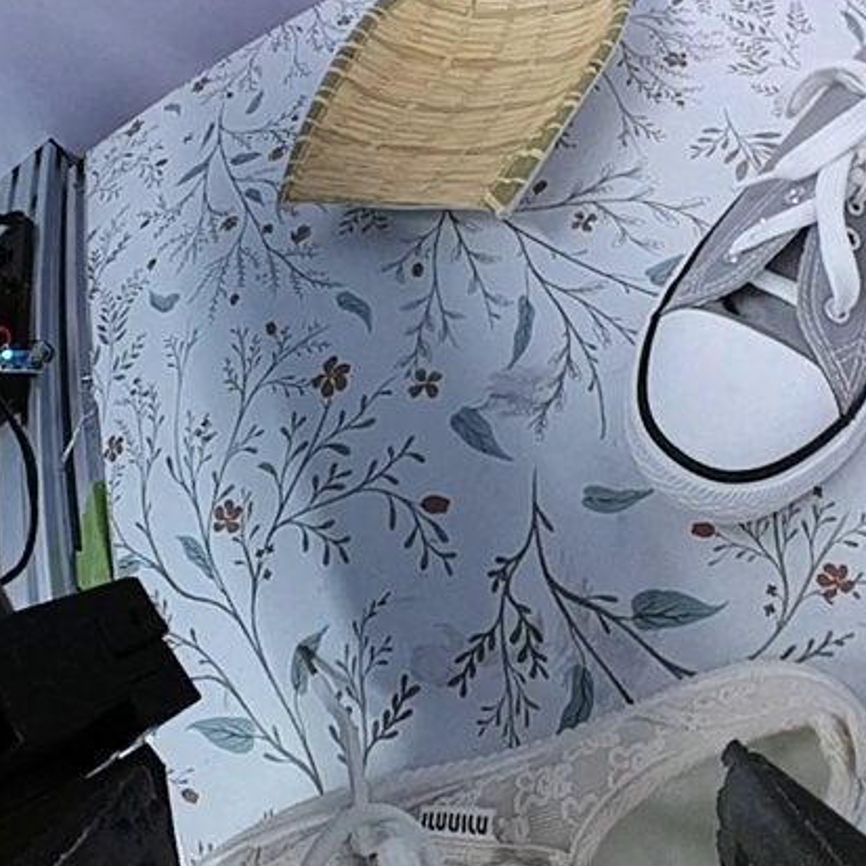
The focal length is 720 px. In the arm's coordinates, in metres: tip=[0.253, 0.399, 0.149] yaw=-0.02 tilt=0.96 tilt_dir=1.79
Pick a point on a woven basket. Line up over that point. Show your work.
Woven basket: pixel (451, 91)
Spot straight below the gripper: (547, 792)
Error right in the image ≈ -0.029 m
Error up in the image ≈ 0.344 m
Image right, in the arm's axes = (cos(yaw), sin(yaw)) = (cos(-0.02), sin(-0.02)) = (1.000, -0.020)
Image up, in the arm's axes = (-sin(yaw), cos(yaw)) = (0.020, 1.000)
Move = error right × image right + error up × image up = -0.029 × (1.000, -0.020) + 0.344 × (0.020, 1.000) = (-0.022, 0.345) m
Goal = tip + move = (0.253, 0.399) + (-0.022, 0.345) = (0.231, 0.744) m
Distance to move = √((-0.022)² + 0.345²) = 0.346 m
Lined up before the move (within 0.02 m)? 0.346 ≥ 0.02, so no
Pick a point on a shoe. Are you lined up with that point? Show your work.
Shoe: pixel (762, 372)
Spot straight below the gripper: (547, 792)
Error right in the image ≈ 0.075 m
Error up in the image ≈ 0.115 m
Image right, in the arm's axes = (cos(yaw), sin(yaw)) = (cos(-0.02), sin(-0.02)) = (1.000, -0.020)
Image up, in the arm's axes = (-sin(yaw), cos(yaw)) = (0.020, 1.000)
Move = error right × image right + error up × image up = 0.075 × (1.000, -0.020) + 0.115 × (0.020, 1.000) = (0.077, 0.114) m
Goal = tip + move = (0.253, 0.399) + (0.077, 0.114) = (0.330, 0.513) m
Distance to move = √(0.077² + 0.114²) = 0.138 m
Lined up (within 0.02 m)? 0.138 ≥ 0.02, so no
